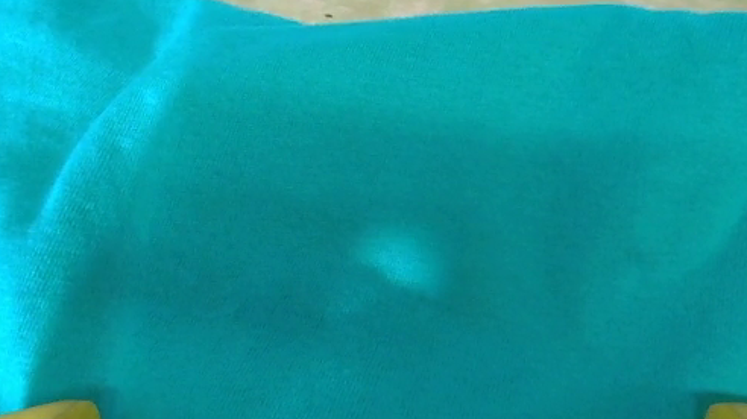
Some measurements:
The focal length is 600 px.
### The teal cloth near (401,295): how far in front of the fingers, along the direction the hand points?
Around 15 mm forward.

